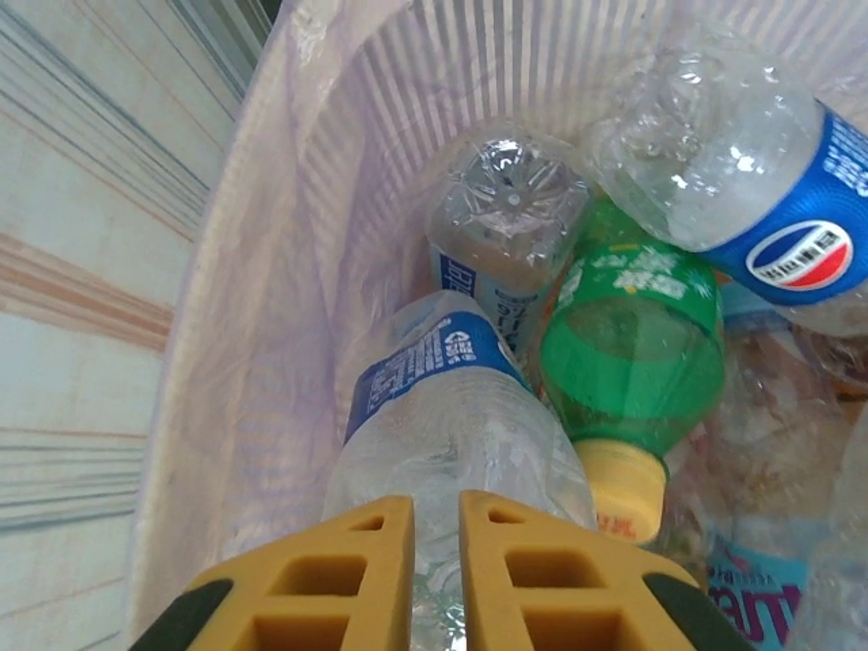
> Ignoring horizontal offset, is the green bottle located at <631, 353> down or up from the bin located at <369, 88> in the frame?
(A) down
(B) up
A
> Which way across the photo must the bin located at <369, 88> be dragged so that it reaches the blue label located at <803, 257>? Select right or left.
(A) left
(B) right
B
> Someone wants to drag the green bottle located at <631, 353> to the bin located at <369, 88>. Do they drag it right or left in the picture?
(A) left
(B) right
A
